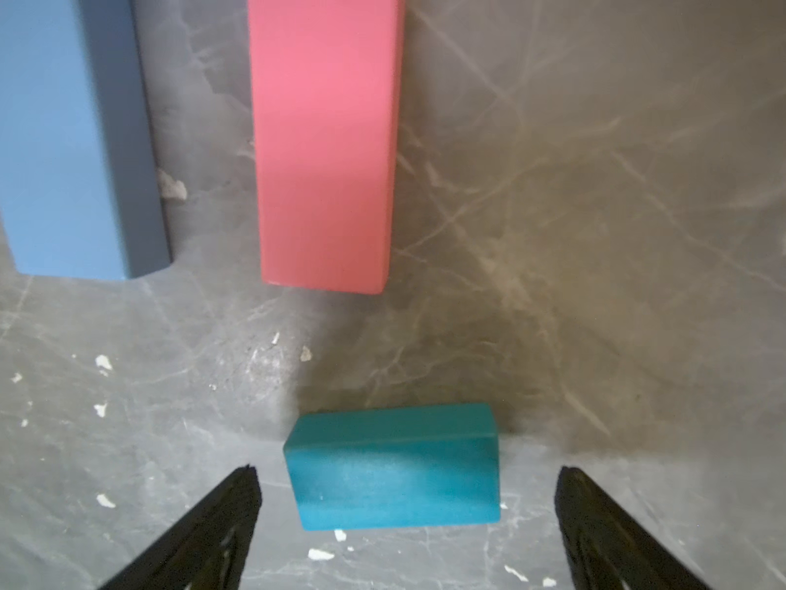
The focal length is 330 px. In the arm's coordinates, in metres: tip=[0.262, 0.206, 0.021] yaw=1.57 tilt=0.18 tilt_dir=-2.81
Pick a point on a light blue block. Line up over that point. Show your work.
Light blue block: at (381, 468)
Going straight down, the gripper lands at: (401, 486)
Gap right in the picture ≈ -0.005 m
Gap up in the picture ≈ 0.007 m
Picture right, in the arm's axes = (cos(yaw), sin(yaw)) = (cos(1.57), sin(1.57)) = (0.001, 1.000)
Picture up, in the arm's axes = (-sin(yaw), cos(yaw)) = (-1.000, 0.001)
Move = gap right × picture right + gap up × picture up = -0.005 × (0.001, 1.000) + 0.007 × (-1.000, 0.001) = (-0.007, -0.005) m
New position = tip + move = (0.262, 0.206) + (-0.007, -0.005) = (0.255, 0.201) m
Distance to move = √((-0.007)² + (-0.005)²) = 0.009 m
Already lined up (within 0.02 m)? 0.009 < 0.02, so yes
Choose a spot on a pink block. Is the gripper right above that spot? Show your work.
Pink block: at (322, 45)
Going straight down, the gripper lands at: (401, 486)
Gap right in the picture ≈ -0.016 m
Gap up in the picture ≈ 0.101 m
Picture right, in the arm's axes = (cos(yaw), sin(yaw)) = (cos(1.57), sin(1.57)) = (0.001, 1.000)
Picture up, in the arm's axes = (-sin(yaw), cos(yaw)) = (-1.000, 0.001)
Move = gap right × picture right + gap up × picture up = -0.016 × (0.001, 1.000) + 0.101 × (-1.000, 0.001) = (-0.101, -0.016) m
New position = tip + move = (0.262, 0.206) + (-0.101, -0.016) = (0.161, 0.190) m
Distance to move = √((-0.101)² + (-0.016)²) = 0.102 m
Lined up (within 0.02 m)? 0.102 ≥ 0.02, so no
